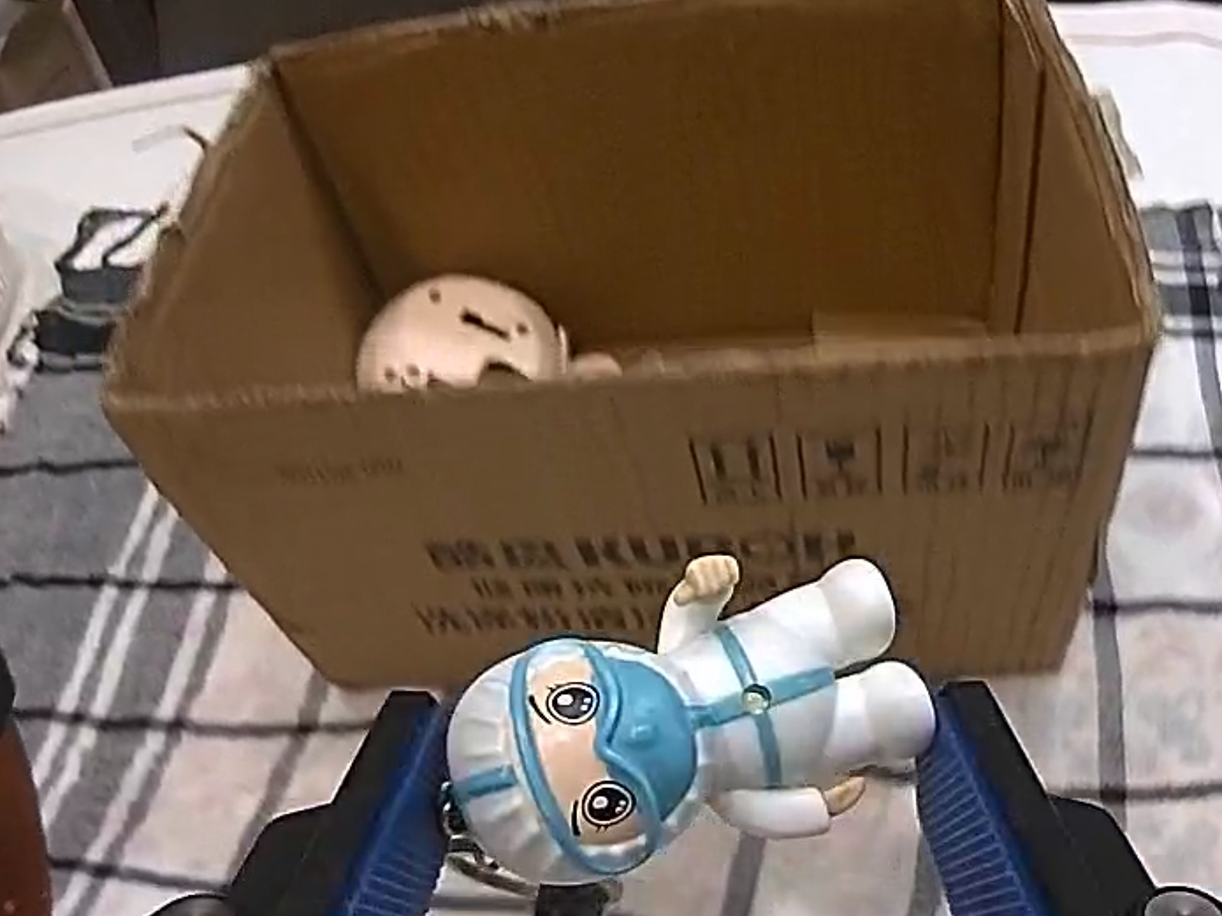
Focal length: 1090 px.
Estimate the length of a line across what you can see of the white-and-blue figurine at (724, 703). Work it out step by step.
True size ≈ 5.0 cm
Edge pixels: (447, 764), (902, 664)
Size in pixels = √((902 − 447)² + (764 − 664)²) = 466 px
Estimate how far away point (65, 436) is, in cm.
44.0
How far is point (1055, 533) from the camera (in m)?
0.24
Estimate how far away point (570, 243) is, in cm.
36.9
